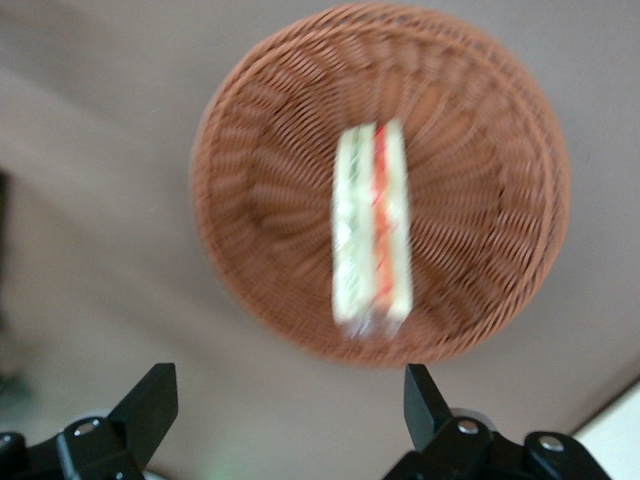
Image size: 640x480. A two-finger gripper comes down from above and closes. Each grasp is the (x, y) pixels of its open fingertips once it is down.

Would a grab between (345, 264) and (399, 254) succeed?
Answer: No

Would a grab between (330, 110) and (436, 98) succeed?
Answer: No

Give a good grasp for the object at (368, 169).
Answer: [[321, 264], [425, 254]]

